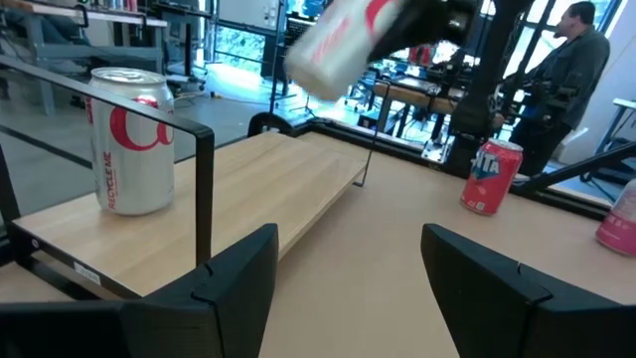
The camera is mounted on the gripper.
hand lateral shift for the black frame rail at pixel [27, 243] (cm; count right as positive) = -26.1
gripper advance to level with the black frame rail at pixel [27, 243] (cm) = 14.0
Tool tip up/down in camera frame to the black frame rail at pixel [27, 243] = down
